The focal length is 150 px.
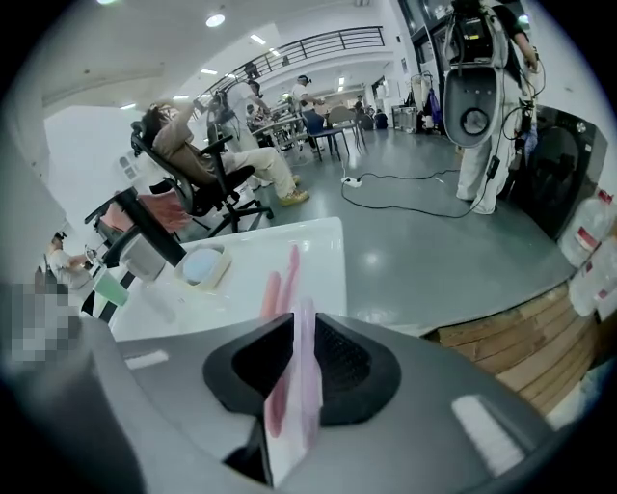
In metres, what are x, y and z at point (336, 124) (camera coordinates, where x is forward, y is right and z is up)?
(2.236, 0.590, 2.149)

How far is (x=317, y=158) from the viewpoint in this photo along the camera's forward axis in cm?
235.6

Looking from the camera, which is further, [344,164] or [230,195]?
[344,164]

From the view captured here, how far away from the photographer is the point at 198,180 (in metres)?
0.843

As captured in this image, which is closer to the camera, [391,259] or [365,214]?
[391,259]

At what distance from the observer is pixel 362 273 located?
668mm

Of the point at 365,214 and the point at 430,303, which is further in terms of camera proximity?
the point at 365,214

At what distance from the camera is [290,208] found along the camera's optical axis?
1.316 metres

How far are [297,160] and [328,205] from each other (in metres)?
1.987

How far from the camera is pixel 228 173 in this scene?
90.8 cm

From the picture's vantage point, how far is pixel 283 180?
1.198 meters

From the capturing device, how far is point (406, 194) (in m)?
0.984

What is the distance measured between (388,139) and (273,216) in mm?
2975

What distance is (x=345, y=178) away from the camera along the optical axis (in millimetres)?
1387

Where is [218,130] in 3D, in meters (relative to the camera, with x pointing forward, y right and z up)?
(1.305, -1.002, 1.290)

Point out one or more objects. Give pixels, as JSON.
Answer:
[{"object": "toothbrush", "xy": [293, 263]}]

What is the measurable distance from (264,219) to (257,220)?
79 millimetres

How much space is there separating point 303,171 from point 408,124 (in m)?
3.313
